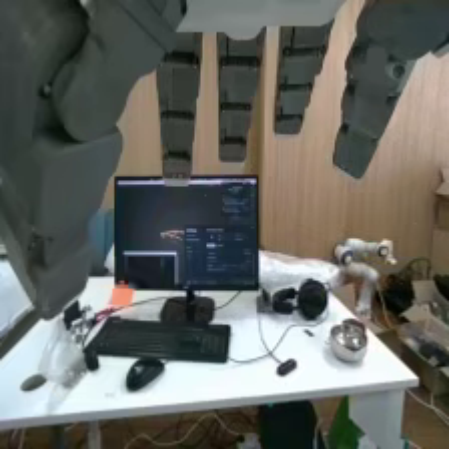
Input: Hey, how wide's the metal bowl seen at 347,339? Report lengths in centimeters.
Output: I'd estimate 10.5 centimeters.
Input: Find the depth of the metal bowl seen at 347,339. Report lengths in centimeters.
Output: 83.6 centimeters from the camera.
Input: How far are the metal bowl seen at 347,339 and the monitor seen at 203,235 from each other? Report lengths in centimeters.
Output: Roughly 54.8 centimeters in a straight line.
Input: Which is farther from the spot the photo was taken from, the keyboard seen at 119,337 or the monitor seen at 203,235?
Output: The monitor, I'd say.
